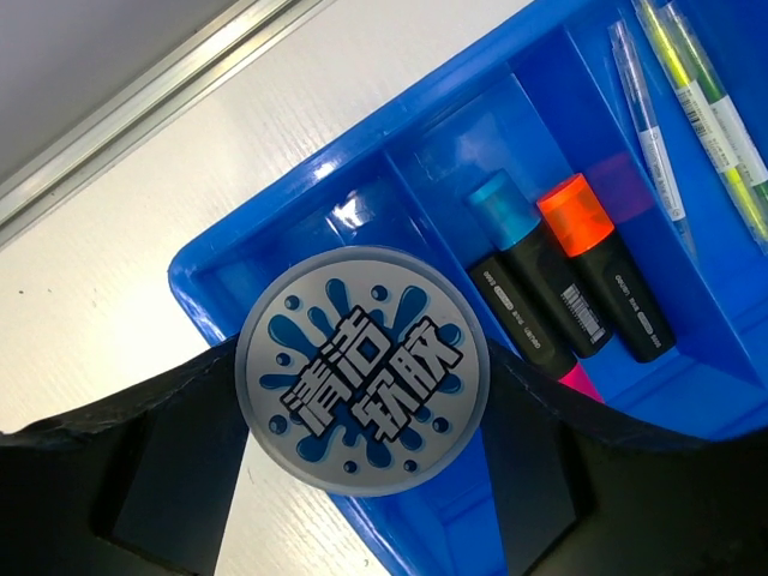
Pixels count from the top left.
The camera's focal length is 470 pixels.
- The blue tray — depth?
- Around 9 inches.
- In the real world, how wide is the orange cap?
- Around 1 inch.
